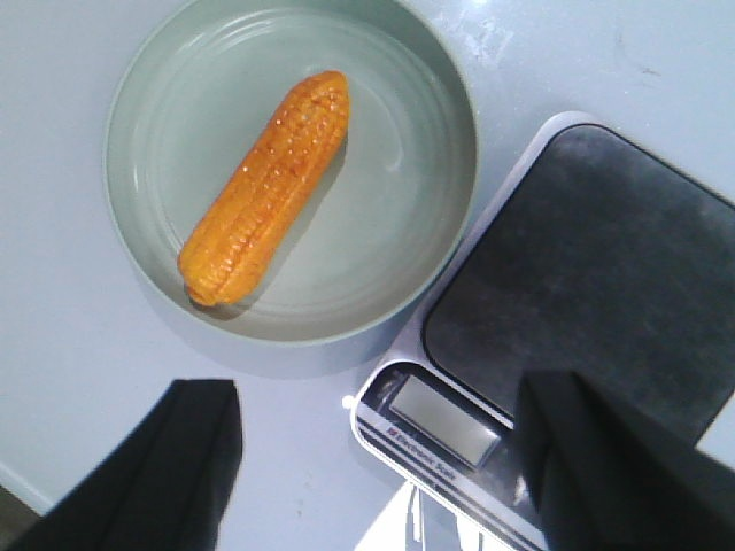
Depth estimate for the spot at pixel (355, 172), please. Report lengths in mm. 312 mm
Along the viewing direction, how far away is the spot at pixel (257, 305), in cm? 30.8 cm
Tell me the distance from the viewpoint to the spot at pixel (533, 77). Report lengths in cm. 31.2 cm
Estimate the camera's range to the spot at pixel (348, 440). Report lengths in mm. 314 mm
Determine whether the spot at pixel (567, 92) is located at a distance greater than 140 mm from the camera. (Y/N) Y
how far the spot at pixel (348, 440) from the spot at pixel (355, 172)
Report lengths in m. 0.148 m
